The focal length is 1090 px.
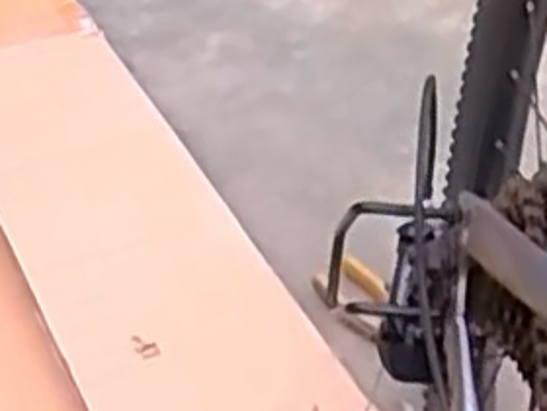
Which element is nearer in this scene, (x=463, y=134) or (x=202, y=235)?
(x=463, y=134)

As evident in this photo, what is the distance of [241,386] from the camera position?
0.830 meters

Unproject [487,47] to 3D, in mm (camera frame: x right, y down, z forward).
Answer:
(145, -108, 771)

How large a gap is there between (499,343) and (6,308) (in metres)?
0.509

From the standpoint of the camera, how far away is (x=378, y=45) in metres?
1.168

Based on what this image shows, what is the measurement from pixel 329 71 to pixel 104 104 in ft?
0.763

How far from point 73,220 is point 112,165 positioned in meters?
0.086

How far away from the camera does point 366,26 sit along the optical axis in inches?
47.78

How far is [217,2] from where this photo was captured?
125.2 cm

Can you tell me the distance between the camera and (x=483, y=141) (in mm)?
795

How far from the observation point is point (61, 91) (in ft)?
3.526

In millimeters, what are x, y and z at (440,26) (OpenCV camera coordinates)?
(179, -194, 1214)

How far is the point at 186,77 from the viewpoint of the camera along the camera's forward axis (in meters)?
1.146

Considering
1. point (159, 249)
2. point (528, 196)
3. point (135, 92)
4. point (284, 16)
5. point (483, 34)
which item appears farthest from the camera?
point (284, 16)

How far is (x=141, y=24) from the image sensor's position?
122.8cm

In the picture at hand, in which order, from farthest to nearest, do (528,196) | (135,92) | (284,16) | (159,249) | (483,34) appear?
(284,16) → (135,92) → (159,249) → (483,34) → (528,196)

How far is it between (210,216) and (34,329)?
0.180 m

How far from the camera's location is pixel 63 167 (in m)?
0.983

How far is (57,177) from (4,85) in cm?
14.8

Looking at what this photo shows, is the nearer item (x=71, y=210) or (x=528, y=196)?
(x=528, y=196)

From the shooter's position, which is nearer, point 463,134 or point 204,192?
point 463,134

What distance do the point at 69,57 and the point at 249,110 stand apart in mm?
195

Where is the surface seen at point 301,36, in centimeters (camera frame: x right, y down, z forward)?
(3.0, -18.4, 120.5)
